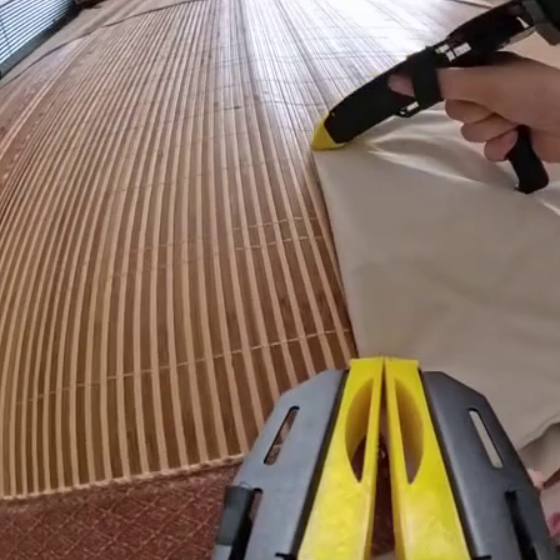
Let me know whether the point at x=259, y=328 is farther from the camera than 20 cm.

Yes.

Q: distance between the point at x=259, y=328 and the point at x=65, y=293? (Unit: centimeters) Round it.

Approximately 23 cm.

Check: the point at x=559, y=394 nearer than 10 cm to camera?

No.

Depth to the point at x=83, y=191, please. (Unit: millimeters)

Approximately 477 mm.

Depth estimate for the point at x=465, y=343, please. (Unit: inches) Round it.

Approximately 10 in.

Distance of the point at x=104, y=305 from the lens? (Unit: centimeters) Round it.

Approximately 35 cm.

